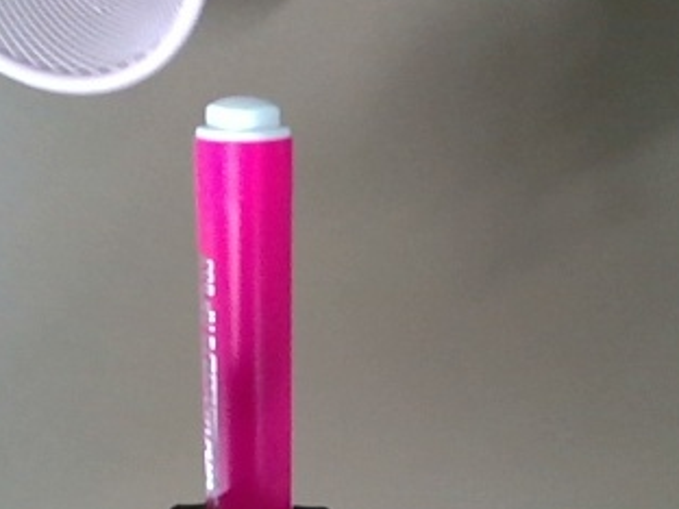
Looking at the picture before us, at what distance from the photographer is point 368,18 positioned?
0.946 ft

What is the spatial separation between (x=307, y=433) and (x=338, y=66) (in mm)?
196

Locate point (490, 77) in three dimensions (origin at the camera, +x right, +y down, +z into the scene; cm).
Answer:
(5.2, -6.1, 29.1)

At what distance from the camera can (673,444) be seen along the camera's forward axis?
0.367 meters

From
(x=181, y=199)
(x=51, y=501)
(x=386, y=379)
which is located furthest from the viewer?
(x=51, y=501)

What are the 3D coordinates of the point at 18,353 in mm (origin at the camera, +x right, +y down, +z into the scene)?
(-169, 52, 436)

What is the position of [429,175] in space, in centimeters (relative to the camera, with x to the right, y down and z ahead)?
(3.4, -3.0, 31.9)

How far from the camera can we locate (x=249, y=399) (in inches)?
5.30

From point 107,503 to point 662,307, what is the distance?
33.6cm

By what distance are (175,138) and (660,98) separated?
18.0 centimetres

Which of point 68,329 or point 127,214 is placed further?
point 68,329

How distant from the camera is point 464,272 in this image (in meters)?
0.340

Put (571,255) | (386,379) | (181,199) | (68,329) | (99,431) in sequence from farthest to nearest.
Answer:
(99,431) > (68,329) > (386,379) > (181,199) > (571,255)

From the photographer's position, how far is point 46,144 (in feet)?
1.155

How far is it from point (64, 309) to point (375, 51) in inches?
8.30

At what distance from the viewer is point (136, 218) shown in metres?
0.364

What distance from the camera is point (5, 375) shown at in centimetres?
44.9

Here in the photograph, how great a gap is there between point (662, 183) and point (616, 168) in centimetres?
1.7

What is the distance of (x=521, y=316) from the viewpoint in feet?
1.138

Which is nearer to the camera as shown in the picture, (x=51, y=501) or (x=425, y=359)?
(x=425, y=359)

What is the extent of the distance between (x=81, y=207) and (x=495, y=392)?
199mm

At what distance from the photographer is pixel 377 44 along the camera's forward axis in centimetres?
29.3

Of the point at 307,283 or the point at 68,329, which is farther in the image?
the point at 68,329
